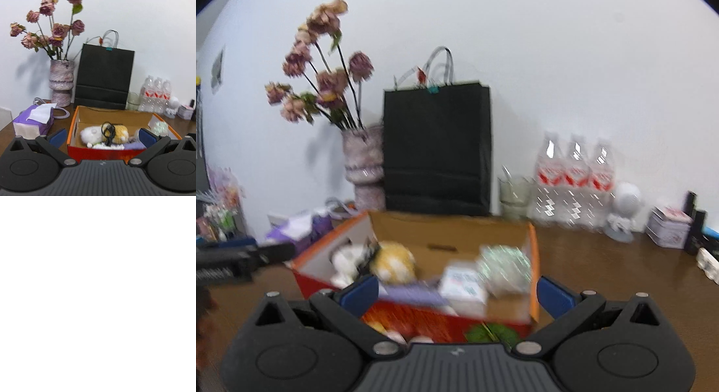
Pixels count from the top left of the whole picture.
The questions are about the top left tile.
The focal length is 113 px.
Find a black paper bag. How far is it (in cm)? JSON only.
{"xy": [104, 78], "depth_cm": 52.1}
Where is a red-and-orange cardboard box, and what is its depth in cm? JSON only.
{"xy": [73, 120], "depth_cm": 31.4}
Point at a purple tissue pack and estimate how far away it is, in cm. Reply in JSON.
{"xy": [33, 122], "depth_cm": 27.0}
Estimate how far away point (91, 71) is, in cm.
51.2
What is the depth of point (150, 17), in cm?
50.1
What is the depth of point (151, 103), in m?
0.632
